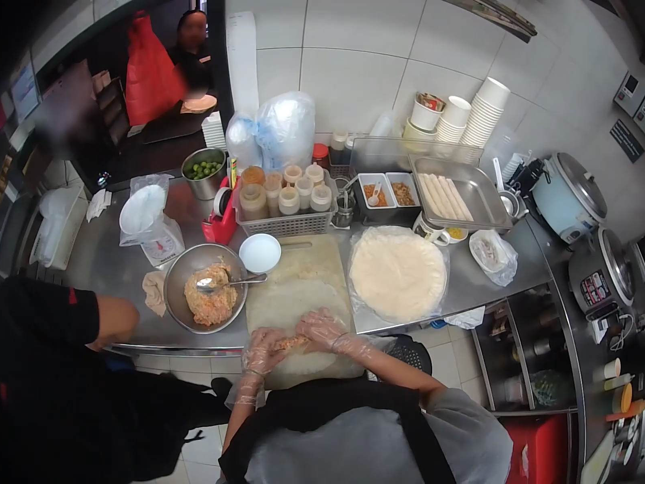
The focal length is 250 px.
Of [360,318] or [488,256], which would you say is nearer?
[360,318]

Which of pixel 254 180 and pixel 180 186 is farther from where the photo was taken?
pixel 180 186

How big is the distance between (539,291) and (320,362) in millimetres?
1260

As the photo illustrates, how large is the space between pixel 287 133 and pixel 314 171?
0.123m

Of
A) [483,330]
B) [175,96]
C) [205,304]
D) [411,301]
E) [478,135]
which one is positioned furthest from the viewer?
[483,330]

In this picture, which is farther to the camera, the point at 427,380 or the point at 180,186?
the point at 180,186

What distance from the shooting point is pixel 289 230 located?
0.663 metres

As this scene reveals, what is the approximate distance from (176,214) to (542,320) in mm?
1760

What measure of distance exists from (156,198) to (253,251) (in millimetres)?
311

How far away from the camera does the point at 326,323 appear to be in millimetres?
495

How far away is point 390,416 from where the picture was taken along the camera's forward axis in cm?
21.8

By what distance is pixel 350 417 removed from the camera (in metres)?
0.228

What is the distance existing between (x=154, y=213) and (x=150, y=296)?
22.8 cm

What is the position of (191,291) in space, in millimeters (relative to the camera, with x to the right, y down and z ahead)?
(-332, 121, 552)

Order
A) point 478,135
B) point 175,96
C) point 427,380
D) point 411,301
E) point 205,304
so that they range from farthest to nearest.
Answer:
point 175,96
point 478,135
point 411,301
point 205,304
point 427,380

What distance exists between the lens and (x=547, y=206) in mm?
801

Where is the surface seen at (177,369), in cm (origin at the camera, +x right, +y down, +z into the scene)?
(-94.3, 77.9, 121.6)

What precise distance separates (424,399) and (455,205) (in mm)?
551

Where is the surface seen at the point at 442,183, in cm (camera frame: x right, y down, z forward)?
(38.1, -19.2, 71.3)

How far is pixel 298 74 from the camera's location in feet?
1.894

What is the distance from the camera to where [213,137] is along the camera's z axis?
73.3 cm

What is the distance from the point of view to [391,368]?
0.404 meters

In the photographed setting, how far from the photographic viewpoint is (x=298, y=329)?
51.6 centimetres
